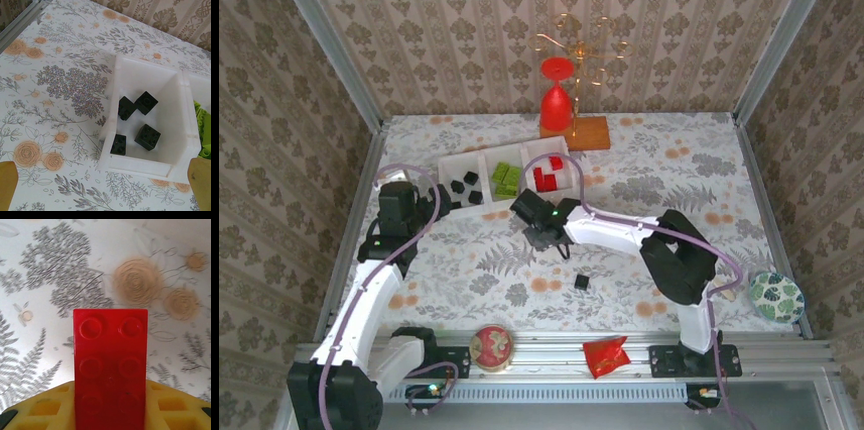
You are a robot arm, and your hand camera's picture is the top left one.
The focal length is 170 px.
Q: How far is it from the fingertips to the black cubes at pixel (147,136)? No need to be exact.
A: 0.21 m
